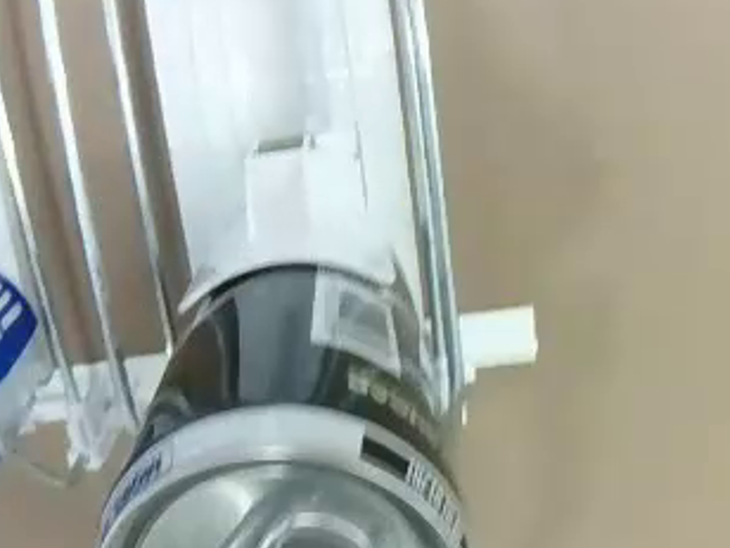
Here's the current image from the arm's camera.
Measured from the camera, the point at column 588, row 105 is 24 cm away.
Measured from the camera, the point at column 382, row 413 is 12 cm away.
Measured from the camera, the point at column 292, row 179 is 20 cm away.
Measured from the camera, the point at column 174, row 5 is 22 cm away.
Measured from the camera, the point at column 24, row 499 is 27 cm away.
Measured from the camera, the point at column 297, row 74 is 23 cm away.
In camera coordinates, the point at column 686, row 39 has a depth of 23 cm.
